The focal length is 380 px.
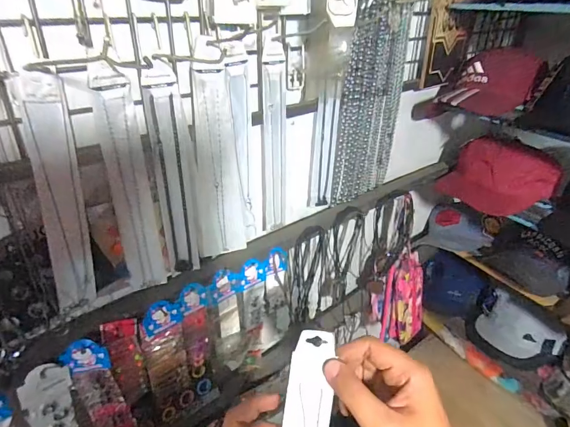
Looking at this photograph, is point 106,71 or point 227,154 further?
point 227,154

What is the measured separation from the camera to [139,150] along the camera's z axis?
0.411m

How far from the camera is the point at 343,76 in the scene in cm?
56.8

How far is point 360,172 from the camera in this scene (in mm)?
705

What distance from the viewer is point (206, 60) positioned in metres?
0.420

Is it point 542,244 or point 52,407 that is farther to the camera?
point 542,244

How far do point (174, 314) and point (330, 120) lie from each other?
37.0 centimetres

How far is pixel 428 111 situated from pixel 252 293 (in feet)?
1.644

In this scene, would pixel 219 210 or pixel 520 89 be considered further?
pixel 520 89

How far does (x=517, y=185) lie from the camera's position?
745mm

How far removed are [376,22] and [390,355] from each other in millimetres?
476

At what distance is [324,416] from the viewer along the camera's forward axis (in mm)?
326

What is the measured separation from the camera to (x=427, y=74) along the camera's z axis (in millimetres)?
732

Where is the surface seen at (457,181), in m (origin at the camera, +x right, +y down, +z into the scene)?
(0.375, -0.071, 0.817)

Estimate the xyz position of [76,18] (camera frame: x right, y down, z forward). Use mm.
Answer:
(-191, -178, 343)

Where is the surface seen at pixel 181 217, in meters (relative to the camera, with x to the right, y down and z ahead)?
(-0.132, 0.005, 0.479)

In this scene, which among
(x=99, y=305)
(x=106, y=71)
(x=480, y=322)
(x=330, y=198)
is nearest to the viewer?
(x=106, y=71)

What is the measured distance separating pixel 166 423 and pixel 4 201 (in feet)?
1.390

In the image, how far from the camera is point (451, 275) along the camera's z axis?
3.346 feet

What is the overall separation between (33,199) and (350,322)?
643mm

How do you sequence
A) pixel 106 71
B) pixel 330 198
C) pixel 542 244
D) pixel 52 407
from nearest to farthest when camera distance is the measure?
pixel 106 71 → pixel 52 407 → pixel 330 198 → pixel 542 244

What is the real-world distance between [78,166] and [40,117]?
0.185ft

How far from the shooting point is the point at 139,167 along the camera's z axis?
0.417 metres
